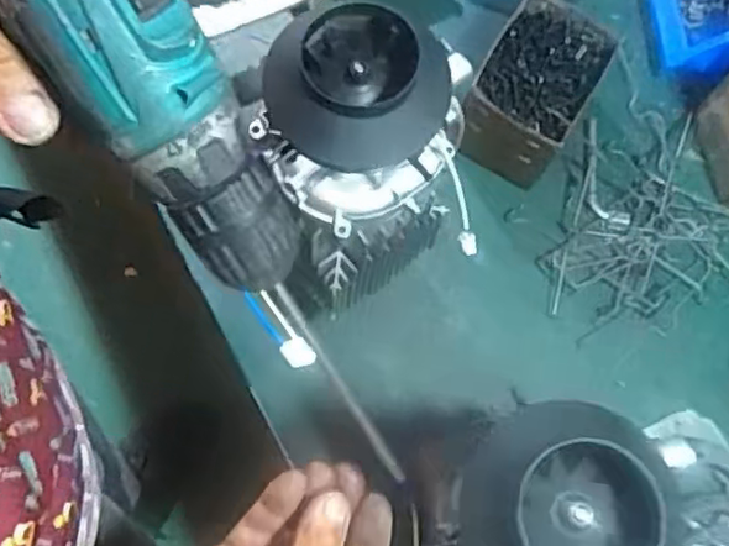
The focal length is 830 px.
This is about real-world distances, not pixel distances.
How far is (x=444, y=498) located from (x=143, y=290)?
108.6 cm

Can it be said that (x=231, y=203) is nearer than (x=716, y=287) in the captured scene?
Yes

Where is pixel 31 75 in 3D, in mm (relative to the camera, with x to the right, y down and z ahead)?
(-122, -72, 296)

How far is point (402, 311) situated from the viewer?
753 millimetres

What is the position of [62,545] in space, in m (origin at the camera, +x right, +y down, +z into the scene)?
(-0.155, 0.139, 0.425)

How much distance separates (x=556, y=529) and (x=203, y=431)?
43.05 inches

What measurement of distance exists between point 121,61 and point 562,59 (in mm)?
565

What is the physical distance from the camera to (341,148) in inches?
18.21

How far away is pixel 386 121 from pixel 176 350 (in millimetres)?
1096

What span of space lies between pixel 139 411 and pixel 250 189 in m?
1.214

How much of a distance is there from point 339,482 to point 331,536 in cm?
2.7

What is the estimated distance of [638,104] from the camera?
825 millimetres

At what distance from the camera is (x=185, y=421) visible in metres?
1.431

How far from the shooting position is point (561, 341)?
2.486ft

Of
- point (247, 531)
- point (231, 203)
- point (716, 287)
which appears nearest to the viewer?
point (231, 203)

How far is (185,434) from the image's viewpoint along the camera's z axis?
4.675ft

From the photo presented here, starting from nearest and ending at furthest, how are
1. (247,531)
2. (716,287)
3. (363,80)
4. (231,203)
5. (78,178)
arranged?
(231,203)
(247,531)
(363,80)
(716,287)
(78,178)

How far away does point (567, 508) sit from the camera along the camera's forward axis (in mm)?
405

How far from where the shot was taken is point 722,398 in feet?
2.434

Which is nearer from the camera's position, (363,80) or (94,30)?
(94,30)

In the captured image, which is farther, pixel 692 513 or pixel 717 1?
pixel 717 1

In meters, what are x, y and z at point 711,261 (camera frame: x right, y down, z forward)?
(0.322, -0.012, 0.776)

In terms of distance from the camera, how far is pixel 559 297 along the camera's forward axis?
77.0cm
